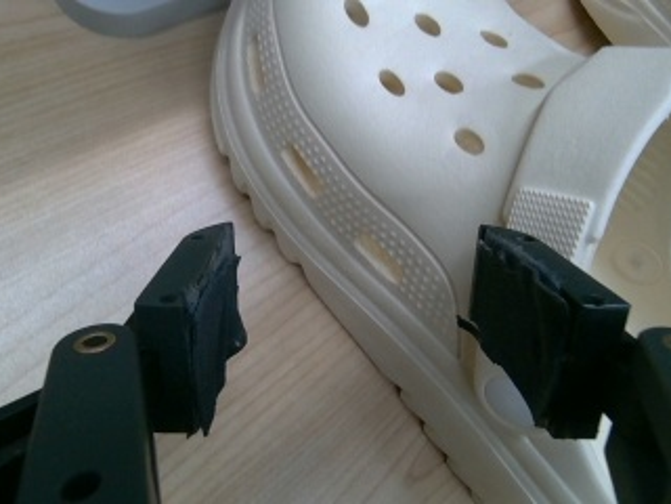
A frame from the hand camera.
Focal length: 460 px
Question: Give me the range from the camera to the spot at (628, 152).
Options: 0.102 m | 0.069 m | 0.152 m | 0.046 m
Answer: 0.102 m

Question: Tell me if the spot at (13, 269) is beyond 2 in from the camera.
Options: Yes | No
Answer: Yes

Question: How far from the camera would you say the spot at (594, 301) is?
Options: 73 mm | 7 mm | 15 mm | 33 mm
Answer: 73 mm

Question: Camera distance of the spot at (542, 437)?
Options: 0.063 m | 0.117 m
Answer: 0.117 m

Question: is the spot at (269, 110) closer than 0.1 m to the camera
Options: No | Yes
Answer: No

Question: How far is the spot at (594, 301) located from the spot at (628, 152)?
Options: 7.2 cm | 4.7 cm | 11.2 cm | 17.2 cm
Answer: 4.7 cm

